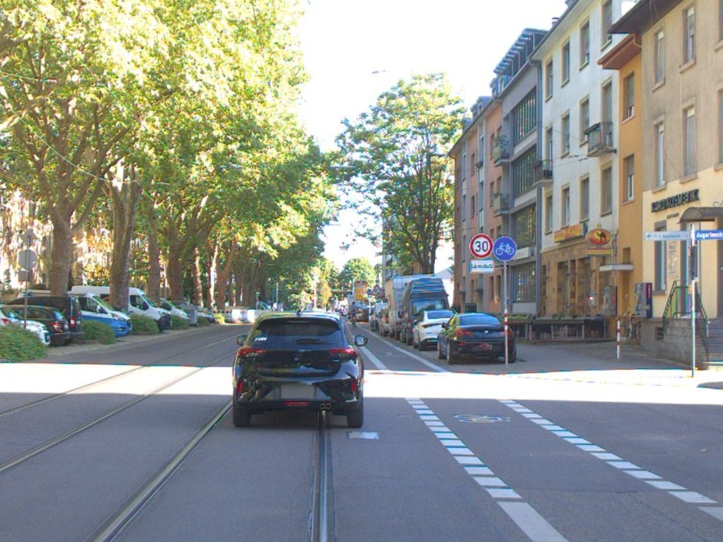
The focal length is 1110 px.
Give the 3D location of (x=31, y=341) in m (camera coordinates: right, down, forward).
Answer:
(-9.58, 1.95, 32.23)

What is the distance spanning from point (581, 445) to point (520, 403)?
5024 millimetres

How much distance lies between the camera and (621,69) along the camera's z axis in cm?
4086

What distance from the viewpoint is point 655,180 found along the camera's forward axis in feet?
111

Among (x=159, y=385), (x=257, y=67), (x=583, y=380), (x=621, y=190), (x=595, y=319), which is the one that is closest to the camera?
(x=159, y=385)

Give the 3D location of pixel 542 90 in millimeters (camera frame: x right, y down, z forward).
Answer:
(8962, -8538, 55640)

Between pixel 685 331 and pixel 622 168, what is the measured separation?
14113 mm

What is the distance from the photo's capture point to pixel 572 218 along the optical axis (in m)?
48.9

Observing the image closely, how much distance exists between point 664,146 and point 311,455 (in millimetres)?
24645

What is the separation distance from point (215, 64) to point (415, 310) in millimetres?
17327

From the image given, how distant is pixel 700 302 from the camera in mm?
29721

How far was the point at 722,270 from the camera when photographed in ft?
93.2

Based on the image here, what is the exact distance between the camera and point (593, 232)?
1630 inches

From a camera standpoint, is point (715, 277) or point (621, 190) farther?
point (621, 190)

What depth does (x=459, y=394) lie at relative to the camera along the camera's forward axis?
779 inches

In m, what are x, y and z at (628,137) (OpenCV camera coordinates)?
(9.54, -4.55, 40.00)

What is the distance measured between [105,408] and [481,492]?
8.80 m

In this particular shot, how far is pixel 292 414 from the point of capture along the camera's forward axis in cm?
1341

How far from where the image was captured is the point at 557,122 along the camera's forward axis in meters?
52.1

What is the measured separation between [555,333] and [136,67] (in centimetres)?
2003

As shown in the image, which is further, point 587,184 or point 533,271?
point 533,271

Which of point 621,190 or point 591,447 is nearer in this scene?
point 591,447

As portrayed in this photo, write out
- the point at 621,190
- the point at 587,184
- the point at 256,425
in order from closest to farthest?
the point at 256,425
the point at 621,190
the point at 587,184
